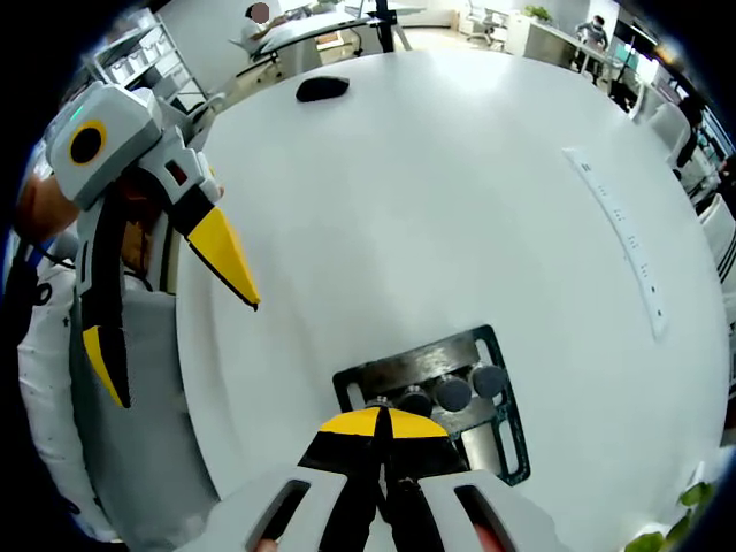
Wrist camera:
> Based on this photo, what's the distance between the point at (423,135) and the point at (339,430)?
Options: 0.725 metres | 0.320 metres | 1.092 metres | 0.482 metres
0.320 metres
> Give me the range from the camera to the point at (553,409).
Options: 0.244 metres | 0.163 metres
0.163 metres
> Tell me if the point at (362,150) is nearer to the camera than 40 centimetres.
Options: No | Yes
Yes
